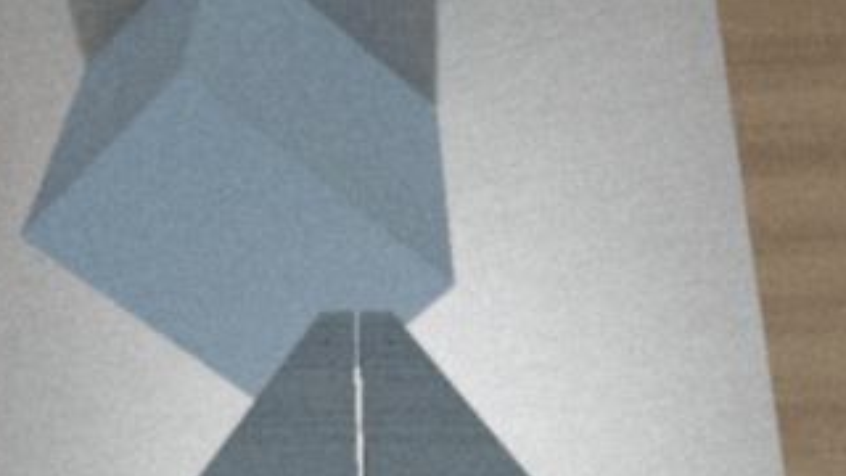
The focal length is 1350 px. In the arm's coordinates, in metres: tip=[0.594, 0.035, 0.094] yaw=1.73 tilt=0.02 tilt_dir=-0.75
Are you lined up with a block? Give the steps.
Block: pixel (244, 173)
Going straight down, the gripper lands at: (357, 243)
Offset right in the picture ≈ -0.015 m
Offset up in the picture ≈ 0.012 m
Picture right, in the arm's axes = (cos(yaw), sin(yaw)) = (cos(1.73), sin(1.73)) = (-0.159, 0.987)
Picture up, in the arm's axes = (-sin(yaw), cos(yaw)) = (-0.987, -0.159)
Move = offset right × picture right + offset up × picture up = -0.015 × (-0.159, 0.987) + 0.012 × (-0.987, -0.159) = (-0.009, -0.017) m
New position = tip + move = (0.594, 0.035) + (-0.009, -0.017) = (0.585, 0.018) m
Distance to move = √((-0.009)² + (-0.017)²) = 0.019 m
Lined up (within 0.02 m)? 0.019 < 0.02, so yes
